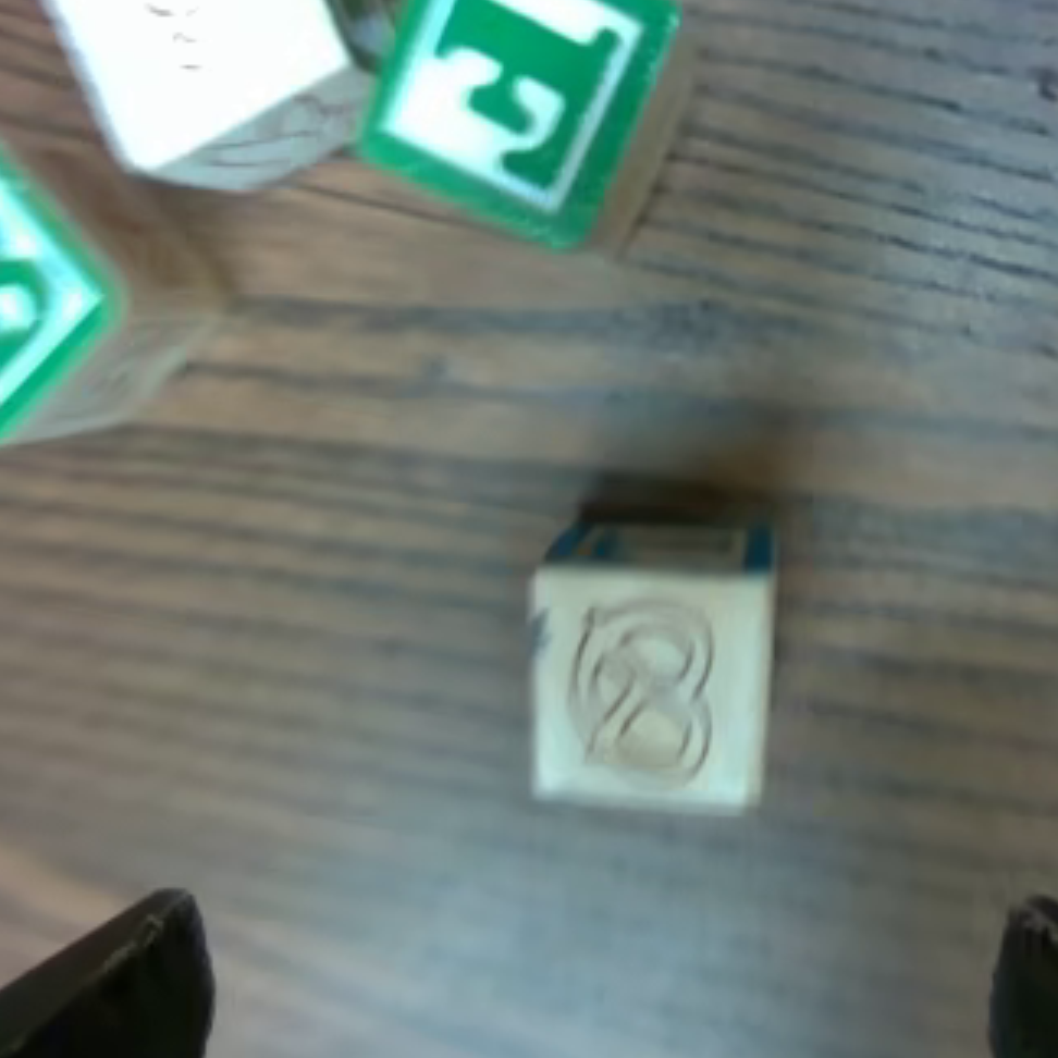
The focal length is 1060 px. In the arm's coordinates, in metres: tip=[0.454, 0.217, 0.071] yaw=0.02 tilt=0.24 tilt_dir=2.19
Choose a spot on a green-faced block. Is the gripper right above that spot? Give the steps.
Green-faced block: pixel (533, 80)
Spot straight below the gripper: (638, 767)
Offset right in the picture: about -0.013 m
Offset up in the picture: about 0.081 m
Picture right, in the arm's axes = (cos(yaw), sin(yaw)) = (cos(0.02), sin(0.02)) = (1.000, 0.020)
Picture up, in the arm's axes = (-sin(yaw), cos(yaw)) = (-0.020, 1.000)
Move = offset right * picture right + offset up * picture up = -0.013 * (1.000, 0.020) + 0.081 * (-0.020, 1.000) = (-0.015, 0.081) m
New position = tip + move = (0.454, 0.217) + (-0.015, 0.081) = (0.439, 0.298) m
Distance to move = sqrt((-0.015)^2 + 0.081^2) = 0.082 m
Lined up (within 0.02 m)? 0.082 >= 0.02, so no
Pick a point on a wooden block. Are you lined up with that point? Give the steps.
Wooden block: pixel (223, 63)
Spot straight below the gripper: (638, 767)
Offset right in the picture: about -0.050 m
Offset up in the picture: about 0.084 m
Picture right, in the arm's axes = (cos(yaw), sin(yaw)) = (cos(0.02), sin(0.02)) = (1.000, 0.020)
Picture up, in the arm's axes = (-sin(yaw), cos(yaw)) = (-0.020, 1.000)
Move = offset right * picture right + offset up * picture up = -0.050 * (1.000, 0.020) + 0.084 * (-0.020, 1.000) = (-0.052, 0.083) m
New position = tip + move = (0.454, 0.217) + (-0.052, 0.083) = (0.402, 0.300) m
Distance to move = sqrt((-0.052)^2 + 0.083^2) = 0.098 m
Lined up (within 0.02 m)? 0.098 >= 0.02, so no
